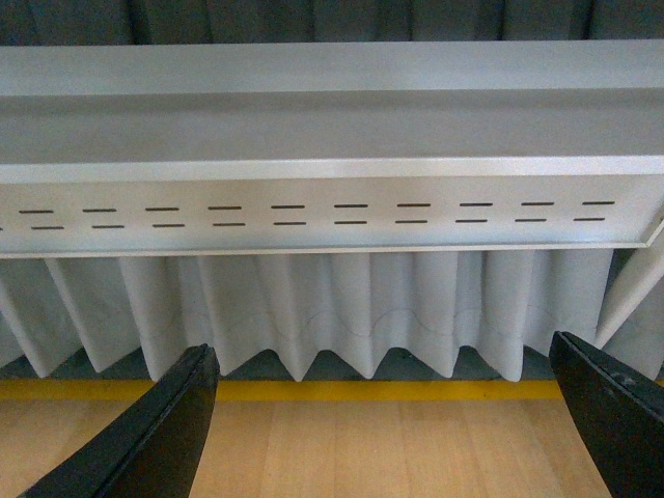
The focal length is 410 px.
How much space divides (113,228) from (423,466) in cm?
61.1

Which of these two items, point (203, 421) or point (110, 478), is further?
point (203, 421)

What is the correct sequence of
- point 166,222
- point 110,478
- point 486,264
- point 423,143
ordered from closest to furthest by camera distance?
1. point 110,478
2. point 423,143
3. point 166,222
4. point 486,264

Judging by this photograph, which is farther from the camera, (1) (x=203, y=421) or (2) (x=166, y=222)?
(2) (x=166, y=222)

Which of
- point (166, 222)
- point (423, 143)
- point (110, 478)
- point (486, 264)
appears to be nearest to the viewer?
point (110, 478)

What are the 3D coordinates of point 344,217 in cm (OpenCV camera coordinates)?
(1.8, -5.2, 59.1)

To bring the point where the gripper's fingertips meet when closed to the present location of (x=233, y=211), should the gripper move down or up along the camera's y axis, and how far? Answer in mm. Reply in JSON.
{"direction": "up", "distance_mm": 83}

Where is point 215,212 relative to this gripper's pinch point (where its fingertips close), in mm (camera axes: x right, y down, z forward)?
(-172, -81, 480)

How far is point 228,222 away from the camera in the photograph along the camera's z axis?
598 mm

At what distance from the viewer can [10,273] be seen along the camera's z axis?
71.2 centimetres

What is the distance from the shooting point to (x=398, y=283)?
764 millimetres

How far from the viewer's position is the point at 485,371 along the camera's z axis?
30.19 inches

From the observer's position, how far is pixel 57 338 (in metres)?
0.775

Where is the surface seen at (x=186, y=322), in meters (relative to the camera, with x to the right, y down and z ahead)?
(-0.269, 0.126, 0.760)

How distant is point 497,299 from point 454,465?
0.284 meters

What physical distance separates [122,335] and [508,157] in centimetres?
70.9

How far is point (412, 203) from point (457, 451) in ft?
1.401

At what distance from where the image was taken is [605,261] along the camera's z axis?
65.0cm

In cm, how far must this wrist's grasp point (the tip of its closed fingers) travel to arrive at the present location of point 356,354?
64.3

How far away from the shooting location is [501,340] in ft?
2.295

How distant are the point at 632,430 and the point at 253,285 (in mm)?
711

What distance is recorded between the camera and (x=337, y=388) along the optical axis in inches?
29.84

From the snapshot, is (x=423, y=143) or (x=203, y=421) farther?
(x=423, y=143)

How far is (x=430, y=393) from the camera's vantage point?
74.7cm

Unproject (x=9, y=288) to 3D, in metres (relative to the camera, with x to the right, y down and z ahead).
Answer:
(-0.566, 0.061, 0.718)

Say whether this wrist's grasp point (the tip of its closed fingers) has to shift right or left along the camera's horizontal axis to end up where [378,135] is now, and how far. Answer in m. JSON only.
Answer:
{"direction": "right", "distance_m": 0.043}

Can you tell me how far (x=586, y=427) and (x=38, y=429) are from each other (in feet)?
2.837
